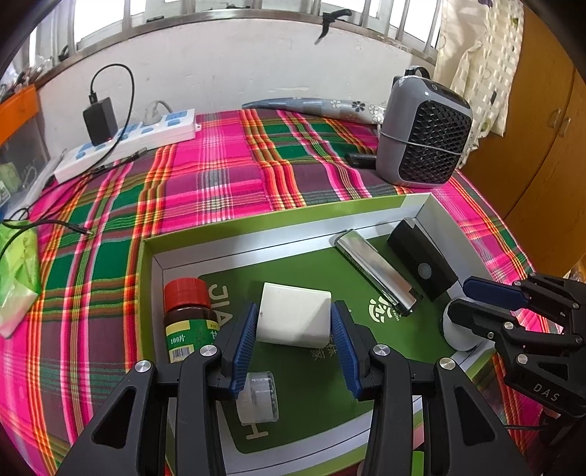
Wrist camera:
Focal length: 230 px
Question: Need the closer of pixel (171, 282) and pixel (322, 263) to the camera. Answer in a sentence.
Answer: Comparing how far pixel (171, 282) and pixel (322, 263) are from the camera, the nearer is pixel (171, 282).

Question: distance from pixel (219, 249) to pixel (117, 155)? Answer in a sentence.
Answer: The distance separating pixel (219, 249) and pixel (117, 155) is roughly 25.0 cm.

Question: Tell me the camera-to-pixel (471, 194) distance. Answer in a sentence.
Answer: The depth of pixel (471, 194) is 27.4 cm.

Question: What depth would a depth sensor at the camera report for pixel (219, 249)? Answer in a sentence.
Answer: Along the camera's viewing axis, pixel (219, 249) is 14.7 cm out.

